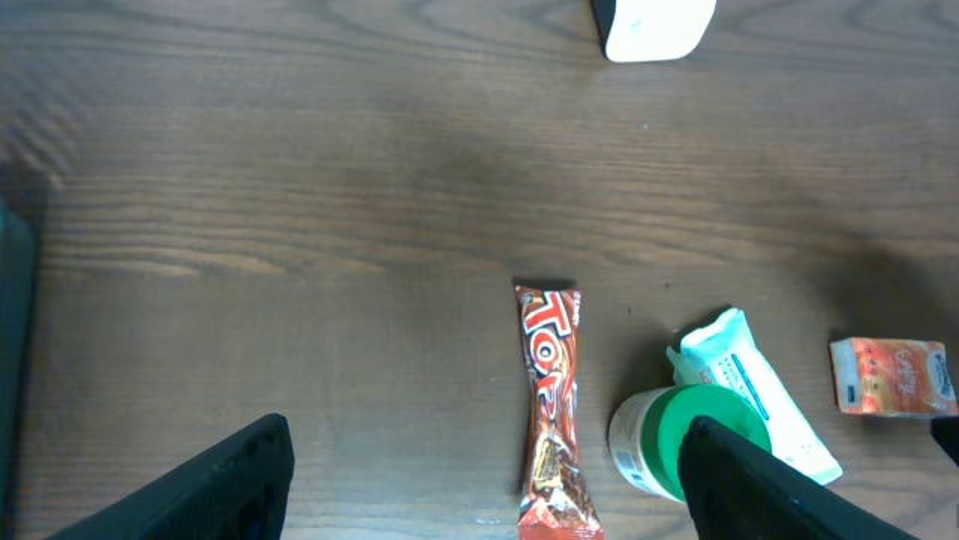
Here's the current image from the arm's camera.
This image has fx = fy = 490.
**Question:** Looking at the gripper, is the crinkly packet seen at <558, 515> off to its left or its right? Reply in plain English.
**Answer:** Relative to the end effector, the crinkly packet seen at <558, 515> falls on the right.

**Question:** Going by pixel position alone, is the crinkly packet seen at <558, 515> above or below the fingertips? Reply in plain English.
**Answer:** In the picture, the crinkly packet seen at <558, 515> is below the fingertips.

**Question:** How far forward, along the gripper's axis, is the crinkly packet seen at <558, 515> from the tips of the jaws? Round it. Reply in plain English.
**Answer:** In the pointing direction, the distance still to close between the jaws and the crinkly packet seen at <558, 515> is 13 cm.

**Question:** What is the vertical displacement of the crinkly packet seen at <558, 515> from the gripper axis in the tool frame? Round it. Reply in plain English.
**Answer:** On the wrist cam picture, the crinkly packet seen at <558, 515> is away from where the fingers aim, vertically, by 19 cm down.

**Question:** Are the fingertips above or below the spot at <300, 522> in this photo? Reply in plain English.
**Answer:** The fingertips appear above the spot at <300, 522> in the photo.

